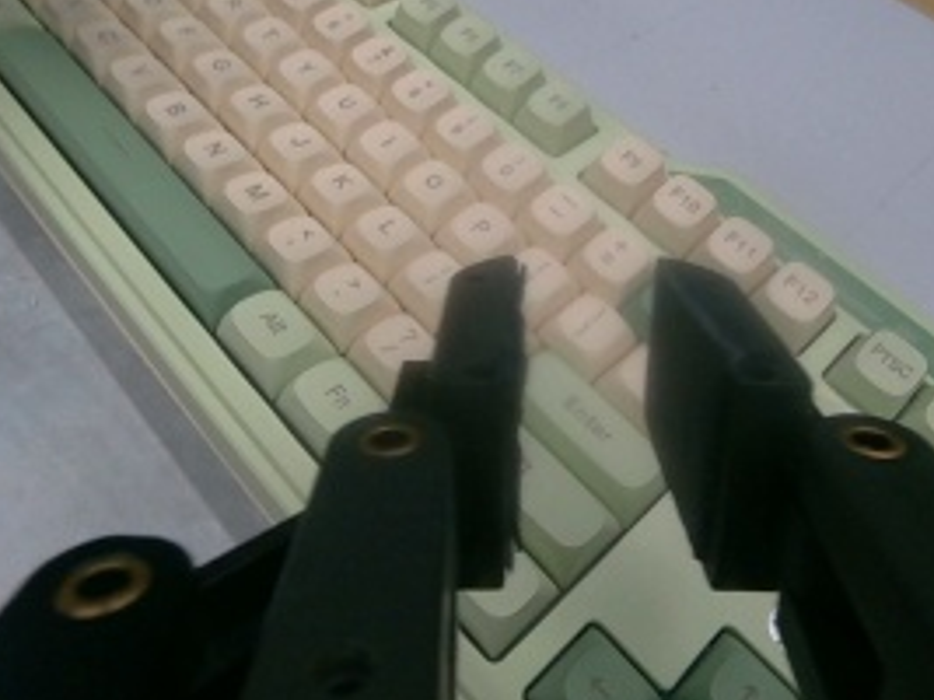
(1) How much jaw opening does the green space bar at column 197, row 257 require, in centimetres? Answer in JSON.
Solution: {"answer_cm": 1.6}
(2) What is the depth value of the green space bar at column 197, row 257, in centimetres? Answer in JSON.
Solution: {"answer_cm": 17.6}
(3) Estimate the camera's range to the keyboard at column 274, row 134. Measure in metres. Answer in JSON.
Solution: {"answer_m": 0.201}
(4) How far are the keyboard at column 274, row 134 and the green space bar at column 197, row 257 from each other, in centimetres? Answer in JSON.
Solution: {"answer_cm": 4.3}
